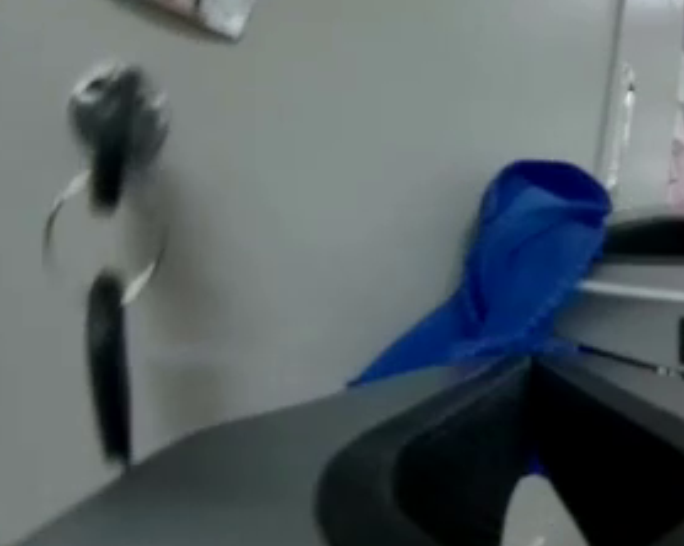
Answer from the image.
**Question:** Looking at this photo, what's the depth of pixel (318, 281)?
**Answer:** 12.3cm

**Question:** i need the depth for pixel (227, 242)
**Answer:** 10.5cm

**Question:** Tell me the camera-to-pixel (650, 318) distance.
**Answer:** 8.5cm

